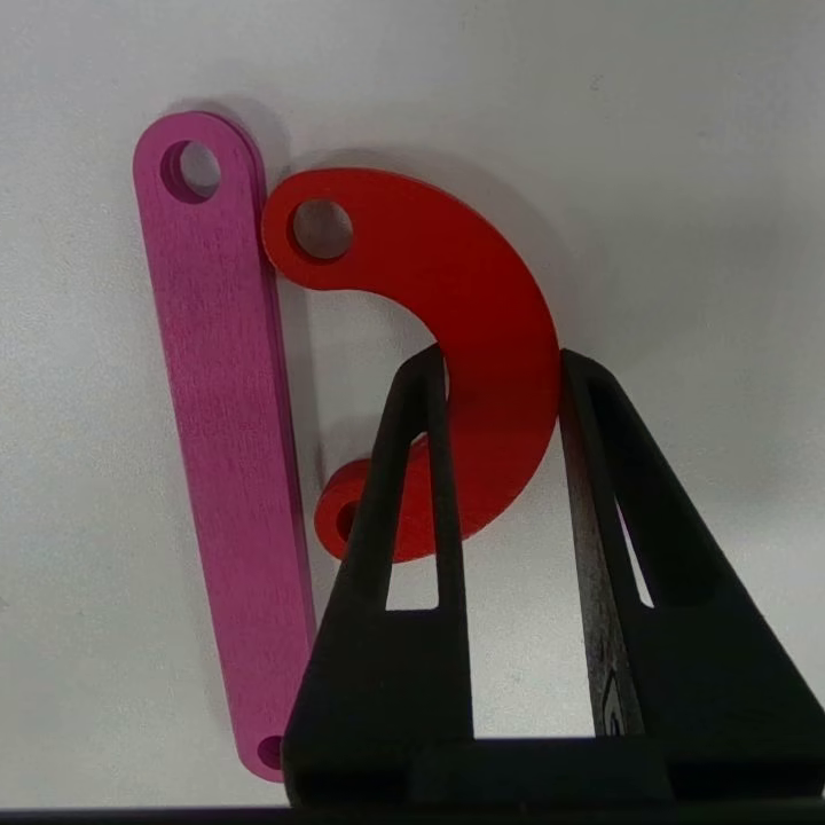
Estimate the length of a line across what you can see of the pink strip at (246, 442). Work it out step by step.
Actual span ≈ 2.0 cm
Endpoints: (183, 454), (291, 435)
Span in the image = √((291 − 183)² + (454 − 435)²) = 110 px
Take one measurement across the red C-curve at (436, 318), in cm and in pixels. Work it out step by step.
Actual span ≈ 5.6 cm
Endpoints: (332, 169), (538, 463)
Span in the image = √((538 − 332)² + (463 − 169)²) = 359 px
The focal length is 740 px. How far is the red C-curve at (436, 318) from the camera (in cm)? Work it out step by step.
Distance from the camera = focal length × actual span / span in the image = 740 × 5.6 / 359 = 11.5 cm
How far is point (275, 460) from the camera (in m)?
0.129
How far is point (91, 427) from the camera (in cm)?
13.3
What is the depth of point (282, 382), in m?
0.126
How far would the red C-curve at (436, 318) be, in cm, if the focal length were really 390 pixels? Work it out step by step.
Distance from the camera = focal length × actual span / span in the image = 390 × 5.6 / 359 = 6.1 cm
